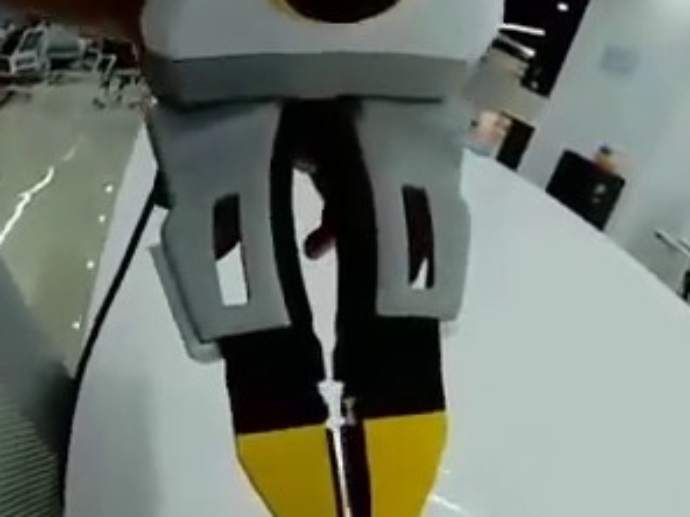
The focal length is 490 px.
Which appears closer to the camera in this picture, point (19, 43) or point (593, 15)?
point (593, 15)

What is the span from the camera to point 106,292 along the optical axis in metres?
0.366

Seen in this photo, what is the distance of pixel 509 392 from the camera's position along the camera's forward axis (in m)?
0.408

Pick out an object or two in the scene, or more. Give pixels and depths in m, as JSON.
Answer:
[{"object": "table", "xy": [663, 501], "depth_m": 0.331}]

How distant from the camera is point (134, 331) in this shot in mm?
334

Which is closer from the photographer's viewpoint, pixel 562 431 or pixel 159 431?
pixel 159 431

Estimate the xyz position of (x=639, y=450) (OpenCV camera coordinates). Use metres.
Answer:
(0.289, 0.169, 0.392)

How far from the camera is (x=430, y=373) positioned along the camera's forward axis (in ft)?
0.405

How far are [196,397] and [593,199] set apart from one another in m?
2.676

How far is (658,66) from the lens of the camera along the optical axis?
233.2cm

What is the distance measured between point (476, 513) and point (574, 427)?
0.173 meters

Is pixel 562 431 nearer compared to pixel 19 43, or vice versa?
pixel 562 431

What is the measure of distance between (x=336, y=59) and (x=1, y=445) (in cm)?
25.1

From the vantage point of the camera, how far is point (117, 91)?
15.625 ft

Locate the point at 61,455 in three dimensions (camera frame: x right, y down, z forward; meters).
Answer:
(-0.173, 0.107, 0.246)

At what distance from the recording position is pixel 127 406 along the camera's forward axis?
270mm

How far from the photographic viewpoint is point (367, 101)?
5.01 inches
